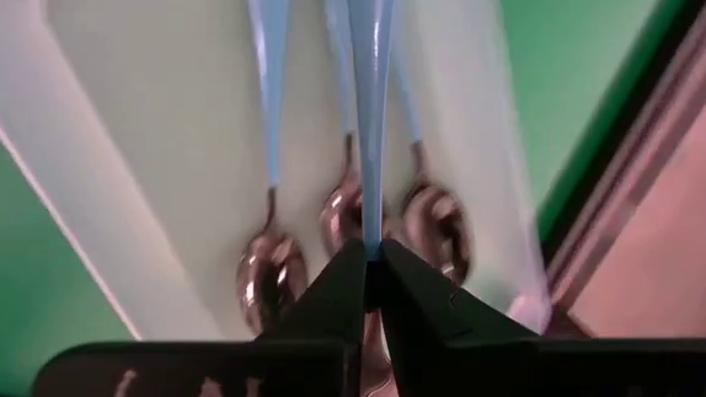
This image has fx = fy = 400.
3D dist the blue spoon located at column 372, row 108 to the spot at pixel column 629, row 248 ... 0.302 m.
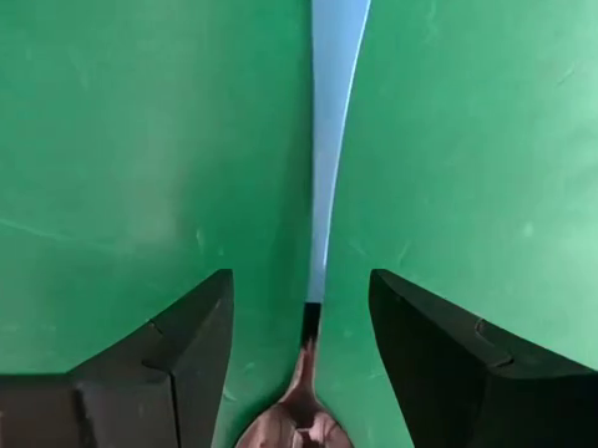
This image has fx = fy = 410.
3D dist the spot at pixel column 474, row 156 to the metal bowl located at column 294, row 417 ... 0.100 m.
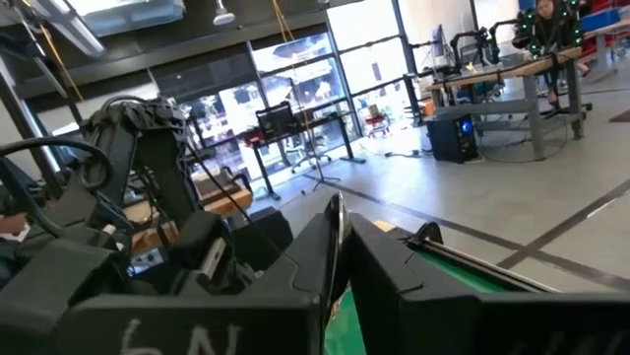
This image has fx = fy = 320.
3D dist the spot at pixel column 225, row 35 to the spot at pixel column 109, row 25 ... 1.331 m.
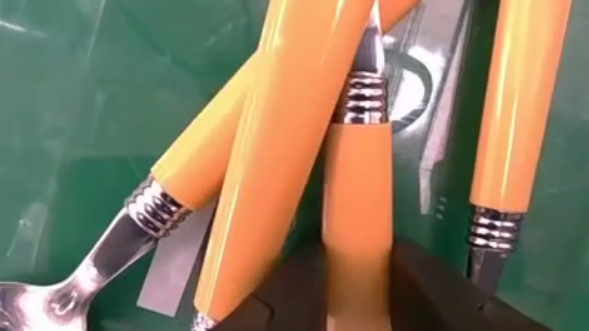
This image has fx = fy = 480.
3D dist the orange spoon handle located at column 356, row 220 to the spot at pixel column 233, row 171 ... 0.025 m.
